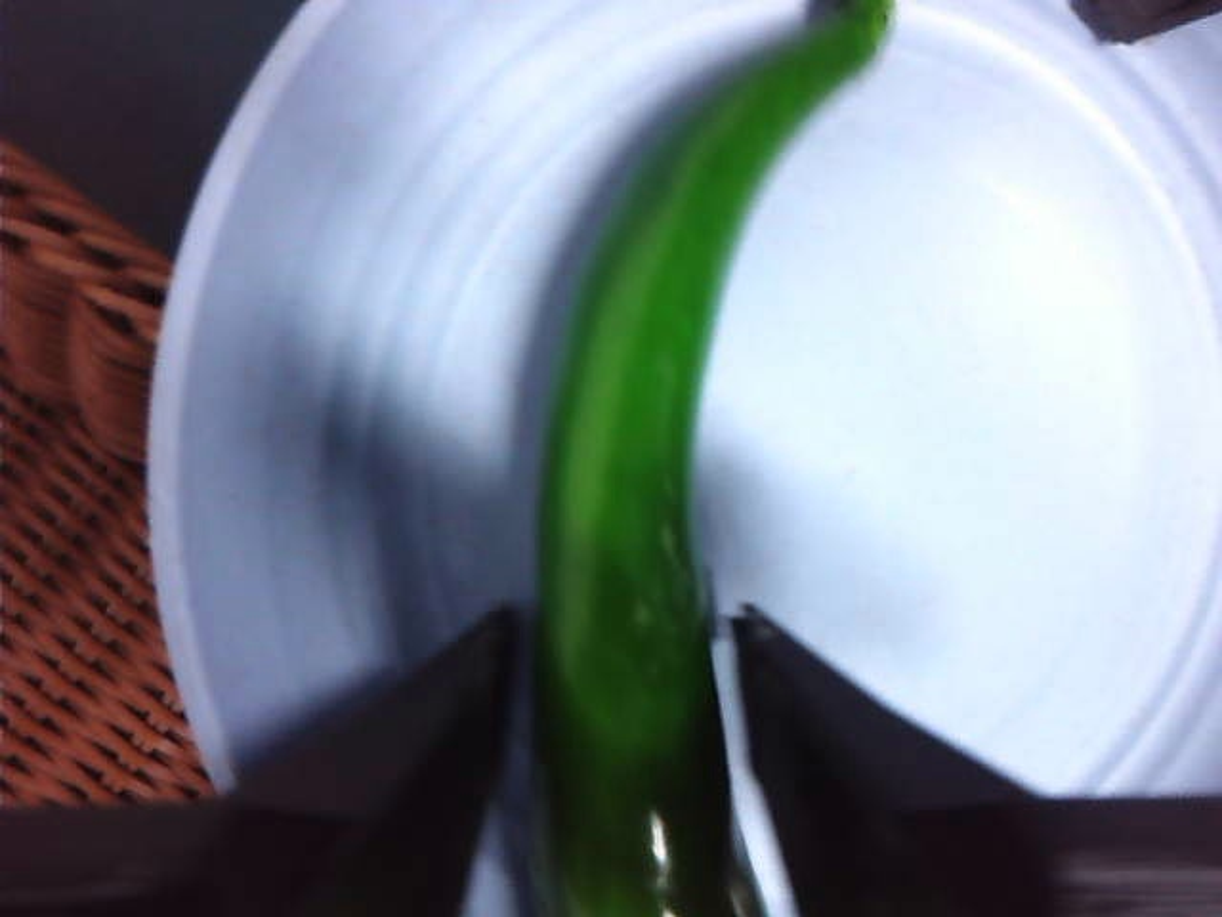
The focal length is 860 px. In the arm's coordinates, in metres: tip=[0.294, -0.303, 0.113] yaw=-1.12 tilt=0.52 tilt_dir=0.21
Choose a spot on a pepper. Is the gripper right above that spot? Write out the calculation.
Pepper: pixel (631, 556)
Where the gripper would land: (624, 635)
Error right in the picture ≈ -0.001 m
Error up in the picture ≈ 0.012 m
Picture right, in the arm's axes = (cos(yaw), sin(yaw)) = (cos(-1.12), sin(-1.12)) = (0.436, -0.900)
Picture up, in the arm's axes = (-sin(yaw), cos(yaw)) = (0.900, 0.436)
Move = error right × picture right + error up × picture up = -0.001 × (0.436, -0.900) + 0.012 × (0.900, 0.436) = (0.010, 0.006) m
Target = tip + move = (0.294, -0.303) + (0.010, 0.006) = (0.304, -0.297) m
Length of the move = √(0.010² + 0.006²) = 0.012 m
Lined up (within 0.02 m)? 0.012 < 0.02, so yes
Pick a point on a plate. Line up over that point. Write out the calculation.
Plate: pixel (957, 478)
Where the gripper would land: (624, 635)
Error right in the picture ≈ 0.080 m
Error up in the picture ≈ 0.030 m
Picture right, in the arm's axes = (cos(yaw), sin(yaw)) = (cos(-1.12), sin(-1.12)) = (0.436, -0.900)
Picture up, in the arm's axes = (-sin(yaw), cos(yaw)) = (0.900, 0.436)
Move = error right × picture right + error up × picture up = 0.080 × (0.436, -0.900) + 0.030 × (0.900, 0.436) = (0.062, -0.059) m
Target = tip + move = (0.294, -0.303) + (0.062, -0.059) = (0.356, -0.362) m
Length of the move = √(0.062² + (-0.059)²) = 0.086 m
Lined up before moving (within 0.02 m)? 0.086 ≥ 0.02, so no
